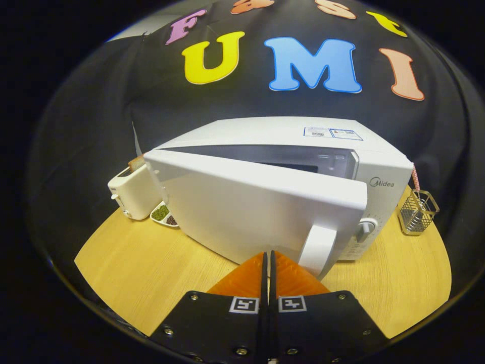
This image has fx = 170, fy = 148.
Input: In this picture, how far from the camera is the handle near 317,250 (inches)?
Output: 3.9
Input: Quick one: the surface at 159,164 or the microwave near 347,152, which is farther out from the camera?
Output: surface at 159,164
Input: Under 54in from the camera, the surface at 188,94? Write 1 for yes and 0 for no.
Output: 1
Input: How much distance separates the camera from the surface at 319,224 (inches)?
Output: 4.3
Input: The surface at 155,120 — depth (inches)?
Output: 29.7
